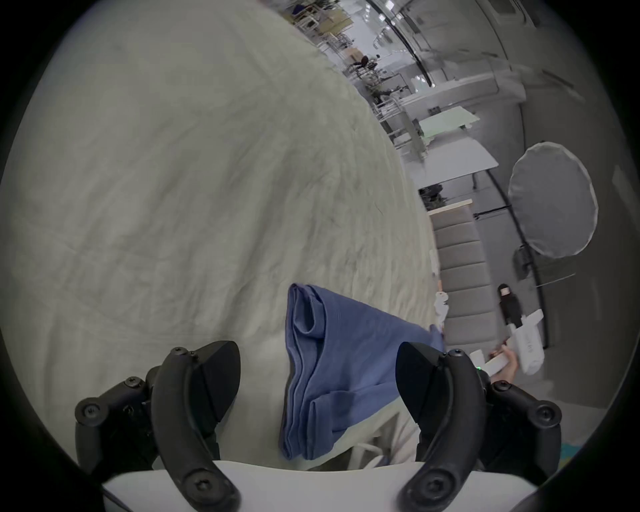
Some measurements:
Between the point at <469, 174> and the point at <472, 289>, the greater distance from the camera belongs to the point at <469, 174>.
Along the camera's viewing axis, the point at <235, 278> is 11.4 cm out.
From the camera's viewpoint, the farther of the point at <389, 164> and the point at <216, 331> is the point at <389, 164>.
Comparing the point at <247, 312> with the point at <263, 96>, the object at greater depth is the point at <263, 96>.
